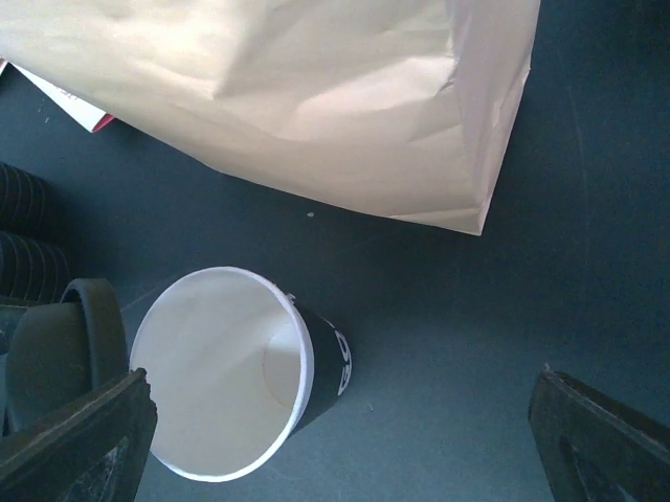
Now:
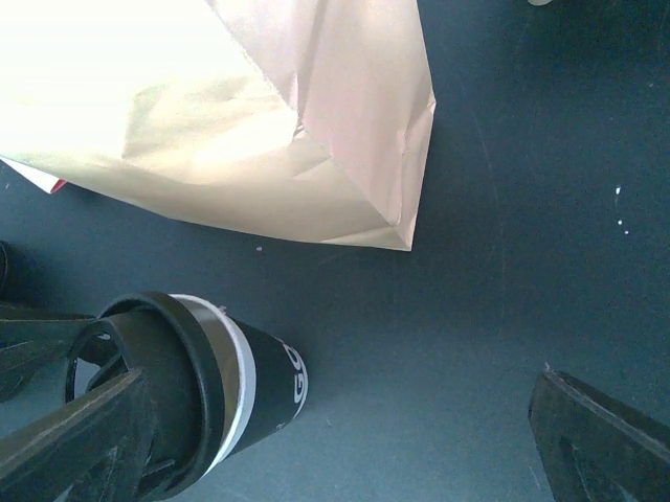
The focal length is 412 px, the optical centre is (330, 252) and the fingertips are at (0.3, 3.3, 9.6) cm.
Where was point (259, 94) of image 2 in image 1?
[426, 27]
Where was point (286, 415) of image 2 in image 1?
[329, 402]
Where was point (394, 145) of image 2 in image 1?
[490, 117]
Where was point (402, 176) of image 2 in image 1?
[491, 152]
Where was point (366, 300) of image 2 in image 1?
[426, 284]
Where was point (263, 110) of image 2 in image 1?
[417, 51]
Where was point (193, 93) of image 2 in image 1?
[343, 17]
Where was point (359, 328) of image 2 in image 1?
[414, 314]
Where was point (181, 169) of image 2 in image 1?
[279, 120]
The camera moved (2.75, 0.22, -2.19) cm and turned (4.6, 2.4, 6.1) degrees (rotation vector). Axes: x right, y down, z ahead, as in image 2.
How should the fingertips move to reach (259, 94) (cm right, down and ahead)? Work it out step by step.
In image 1: (426, 27)
Lens distortion: small
Corrected for the turn = (426, 27) rotated by (-4.6, -2.4, -6.1) degrees = (383, 62)
Parallax in x = 383 − 259 = 124 px
Pixels from centre = 383 − 330 = 53 px
Depth = (focal length × move right − pixels from centre × move ahead) ÷ parallax = (412 × 2.75 − 53 × (-2.19)) ÷ 124 = (1133 − (-116.07)) ÷ 124 = 1249.07 ÷ 124 = 10.1 cm
Right of the camera = (x − centre x) × depth ÷ focal length = (259 − 330) × 10.1 ÷ 412 = -1.7 cm
Down from the camera = (y − centre y) × depth ÷ focal length = (94 − 252) × 10.1 ÷ 412 = -3.9 cm
From the fingertips = (right, down, depth) − fingertips = (-1.7, -3.9, 10.1) − (0.3, 3.3, 9.6) = (-2.0, -7.2, 0.5) cm
Between the fingers? no
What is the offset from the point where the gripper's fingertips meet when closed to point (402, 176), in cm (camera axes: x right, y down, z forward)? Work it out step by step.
In image 1: (491, 152)
Lens distortion: small
Corrected for the turn = (491, 152) rotated by (-4.6, -2.4, -6.1) degrees = (459, 173)
Parallax in x = 459 − 402 = 57 px
Pixels from centre = 459 − 330 = 129 px
Depth = (focal length × move right − pixels from centre × move ahead) ÷ parallax = (412 × 2.75 − 129 × (-2.19)) ÷ 57 = (1133 − (-282.51)) ÷ 57 = 1415.51 ÷ 57 = 24.8 cm
Right of the camera = (x − centre x) × depth ÷ focal length = (402 − 330) × 24.8 ÷ 412 = 4.3 cm
Down from the camera = (y − centre y) × depth ÷ focal length = (176 − 252) × 24.8 ÷ 412 = -4.6 cm
From the fingertips = (right, down, depth) − fingertips = (4.3, -4.6, 24.8) − (0.3, 3.3, 9.6) = (4.0, -7.9, 15.2) cm
Between the fingers? no
